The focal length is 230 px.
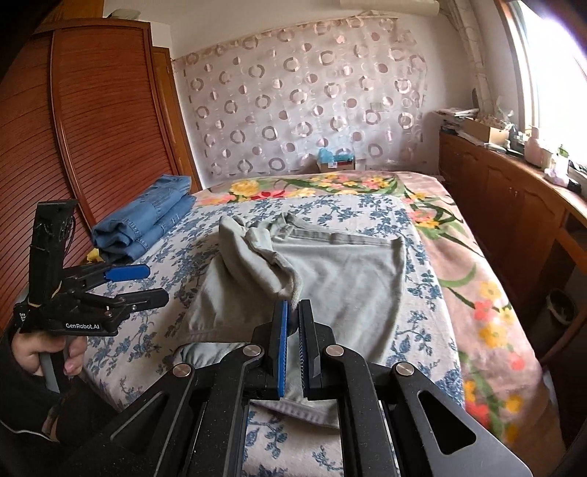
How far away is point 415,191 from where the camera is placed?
3.386 ft

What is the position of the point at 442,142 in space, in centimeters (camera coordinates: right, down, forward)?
(133.2, -99.0, 154.4)

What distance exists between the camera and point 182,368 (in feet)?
0.230

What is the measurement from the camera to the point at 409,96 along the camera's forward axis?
144.7cm

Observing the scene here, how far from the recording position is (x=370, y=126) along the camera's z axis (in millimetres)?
1712

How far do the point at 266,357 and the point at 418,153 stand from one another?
2235mm

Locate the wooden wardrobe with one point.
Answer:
(103, 121)

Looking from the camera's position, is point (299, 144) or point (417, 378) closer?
point (417, 378)

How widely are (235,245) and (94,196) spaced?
0.896 meters

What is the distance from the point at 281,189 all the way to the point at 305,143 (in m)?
0.965

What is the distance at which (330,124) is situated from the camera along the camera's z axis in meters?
1.783

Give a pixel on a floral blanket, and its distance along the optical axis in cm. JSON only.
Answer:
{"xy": [459, 257], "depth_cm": 58.5}

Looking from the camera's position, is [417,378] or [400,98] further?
[400,98]

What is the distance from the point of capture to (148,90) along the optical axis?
2.790 ft

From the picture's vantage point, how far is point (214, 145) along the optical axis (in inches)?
80.52

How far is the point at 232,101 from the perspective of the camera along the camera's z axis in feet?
5.738

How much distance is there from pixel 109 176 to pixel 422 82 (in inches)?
90.58

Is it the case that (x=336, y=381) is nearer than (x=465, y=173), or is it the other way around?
(x=336, y=381)

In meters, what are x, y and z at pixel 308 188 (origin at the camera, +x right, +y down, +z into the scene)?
(0.098, -0.356, 1.203)

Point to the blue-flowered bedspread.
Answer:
[176, 264]
